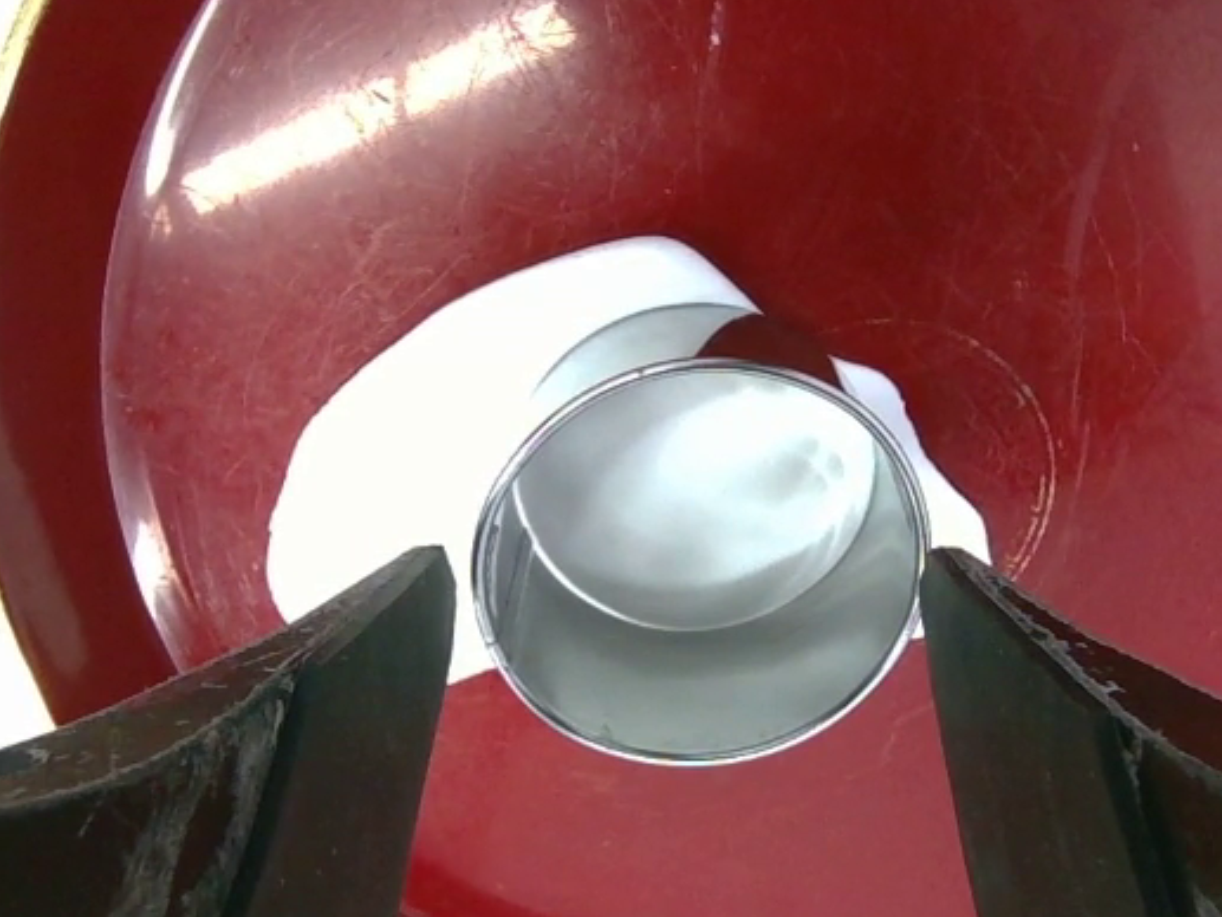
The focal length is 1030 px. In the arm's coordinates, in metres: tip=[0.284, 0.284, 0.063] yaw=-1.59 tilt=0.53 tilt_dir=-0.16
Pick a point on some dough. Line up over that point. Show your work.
Dough: pixel (398, 445)
Spot straight below the gripper: (676, 486)
Offset right in the image ~ -0.049 m
Offset up in the image ~ 0.004 m
Image right, in the arm's axes = (cos(yaw), sin(yaw)) = (cos(-1.59), sin(-1.59)) = (-0.019, -1.000)
Image up, in the arm's axes = (-sin(yaw), cos(yaw)) = (1.000, -0.019)
Move = offset right * image right + offset up * image up = -0.049 * (-0.019, -1.000) + 0.004 * (1.000, -0.019) = (0.005, 0.049) m
Goal = tip + move = (0.284, 0.284) + (0.005, 0.049) = (0.289, 0.333) m
Length of the move = sqrt(0.005**2 + 0.049**2) = 0.049 m
Lined up before moving (within 0.02 m)? 0.049 >= 0.02, so no
